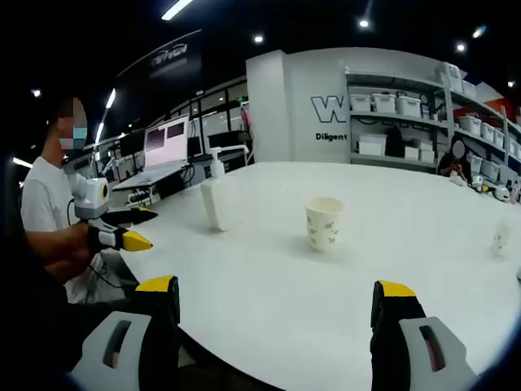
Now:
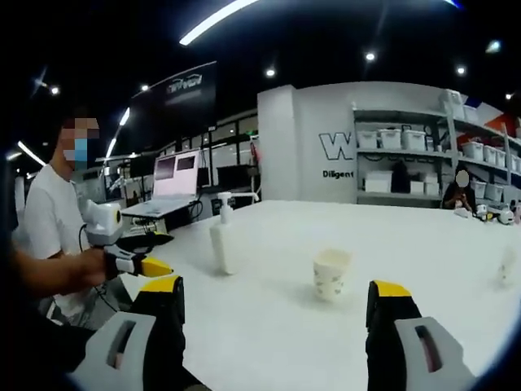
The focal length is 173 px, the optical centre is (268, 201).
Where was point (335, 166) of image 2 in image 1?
[328, 129]
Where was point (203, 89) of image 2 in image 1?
[189, 57]
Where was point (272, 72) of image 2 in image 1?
[260, 38]
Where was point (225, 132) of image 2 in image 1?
[214, 100]
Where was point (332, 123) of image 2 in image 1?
[324, 87]
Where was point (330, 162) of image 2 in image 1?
[322, 125]
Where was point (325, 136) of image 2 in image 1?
[317, 99]
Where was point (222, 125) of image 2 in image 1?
[211, 93]
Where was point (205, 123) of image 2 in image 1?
[193, 89]
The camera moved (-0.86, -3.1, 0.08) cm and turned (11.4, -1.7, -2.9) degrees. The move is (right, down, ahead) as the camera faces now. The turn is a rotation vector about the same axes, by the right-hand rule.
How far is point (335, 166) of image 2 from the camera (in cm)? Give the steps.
In image 1: (328, 129)
Lens distortion: too large to triangulate
Depth by eye ~ 288.3 cm
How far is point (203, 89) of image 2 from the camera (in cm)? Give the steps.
In image 1: (189, 57)
Lens distortion: too large to triangulate
Depth by eye ~ 59.3 cm
